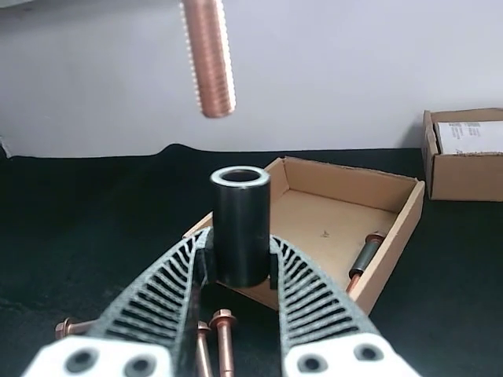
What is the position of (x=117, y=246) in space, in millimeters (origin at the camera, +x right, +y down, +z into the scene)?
(-140, 69, 384)

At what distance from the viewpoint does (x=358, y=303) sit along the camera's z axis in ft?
0.747

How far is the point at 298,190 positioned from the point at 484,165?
0.583 feet

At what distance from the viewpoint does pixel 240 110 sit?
1.658 ft

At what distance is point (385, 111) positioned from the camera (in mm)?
446

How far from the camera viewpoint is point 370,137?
470 millimetres

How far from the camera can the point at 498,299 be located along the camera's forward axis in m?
0.250

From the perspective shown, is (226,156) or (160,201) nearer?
(160,201)

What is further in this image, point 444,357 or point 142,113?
point 142,113

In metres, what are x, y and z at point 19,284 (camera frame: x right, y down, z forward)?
(-0.228, 0.102, 0.358)

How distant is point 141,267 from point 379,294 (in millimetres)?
216

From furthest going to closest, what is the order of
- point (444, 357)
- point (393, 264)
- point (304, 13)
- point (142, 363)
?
point (304, 13), point (393, 264), point (444, 357), point (142, 363)

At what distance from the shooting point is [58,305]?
0.323 meters

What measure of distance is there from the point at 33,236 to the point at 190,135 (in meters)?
0.251

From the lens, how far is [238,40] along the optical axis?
450 mm

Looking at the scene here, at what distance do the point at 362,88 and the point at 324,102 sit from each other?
4.9cm

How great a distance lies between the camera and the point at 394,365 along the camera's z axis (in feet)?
0.244

